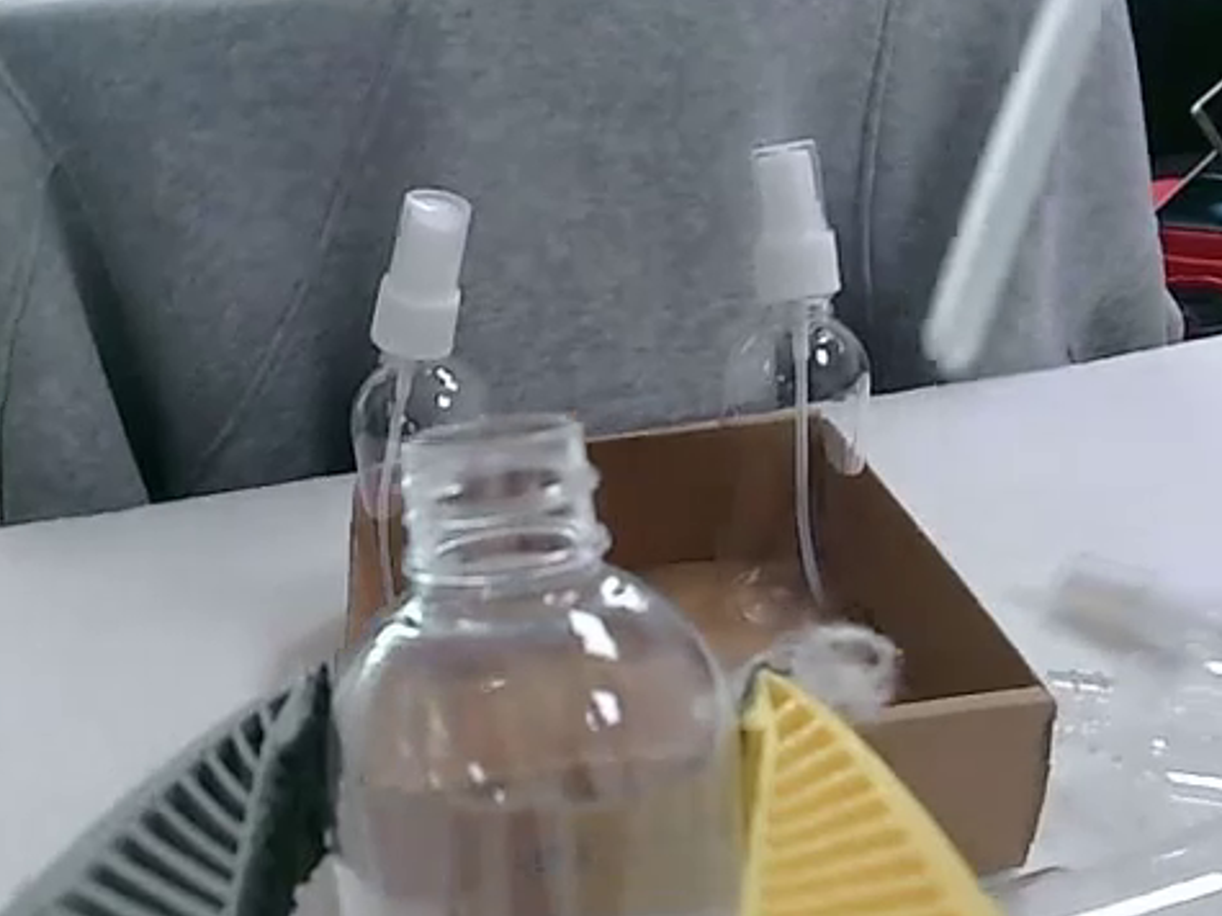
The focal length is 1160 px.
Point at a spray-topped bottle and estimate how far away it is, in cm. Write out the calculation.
Position in the image: (798, 361)
Opposite edges: (728, 364), (871, 382)
Size in pixels = √((871 - 728)² + (382 - 364)²) = 144 px
True size ≈ 4.2 cm
Depth = focal length × true size / size in pixels = 1160 × 4.2 / 144 = 33.8 cm
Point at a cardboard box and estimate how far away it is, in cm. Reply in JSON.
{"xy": [690, 497], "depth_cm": 37.8}
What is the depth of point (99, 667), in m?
0.428
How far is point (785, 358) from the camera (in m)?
0.339
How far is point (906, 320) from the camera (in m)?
0.578
